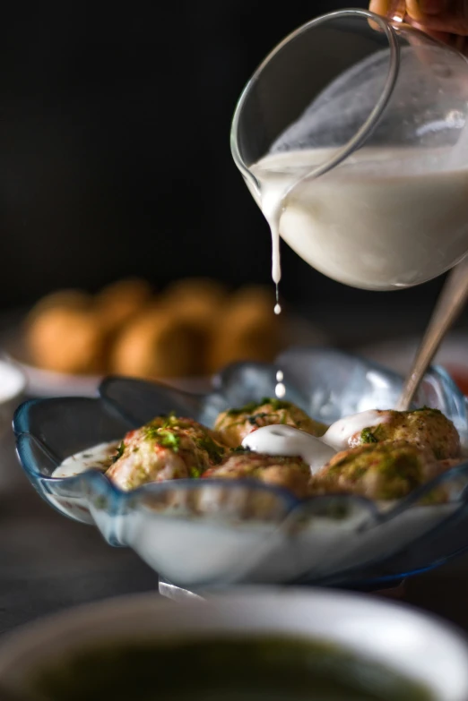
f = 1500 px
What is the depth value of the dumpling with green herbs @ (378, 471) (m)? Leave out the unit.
0.614
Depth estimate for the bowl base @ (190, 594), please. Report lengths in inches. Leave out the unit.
25.4
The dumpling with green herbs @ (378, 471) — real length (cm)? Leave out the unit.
5.3
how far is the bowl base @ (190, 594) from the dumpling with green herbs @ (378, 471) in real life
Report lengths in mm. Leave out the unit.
100
